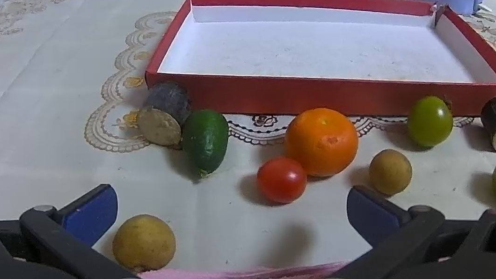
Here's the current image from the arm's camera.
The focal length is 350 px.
Which side of the image would the small cucumber move toward on its way to the red tomato near (282, 179), the left or the right?
Right.
Which way across the photo must the red tomato near (282, 179) be dragged so that it reaches the yellow fruit near (144, 240)? Answer right or left.
Left.
Reply with right or left: which side of the yellow fruit near (144, 240) is the red tray near (243, 52) on in the image?
Right.
If a person carried the red tomato near (282, 179) to the red tray near (243, 52), would they be moving it farther from the camera or closer to the camera?
Farther.
Starting from the red tomato near (282, 179), which way in the image do you go to reach the small cucumber: up or down?
Up.
Relative to the yellow fruit near (144, 240), is the red tray near (243, 52) farther from or closer to the camera?
Farther.
Which way, closer to the camera or farther from it, must the red tray near (243, 52) be carried to arrive at the small cucumber?
Closer.
Would the red tomato near (282, 179) turn out narrow enough for fingers spreading to 4 centimeters? True or false?
True.
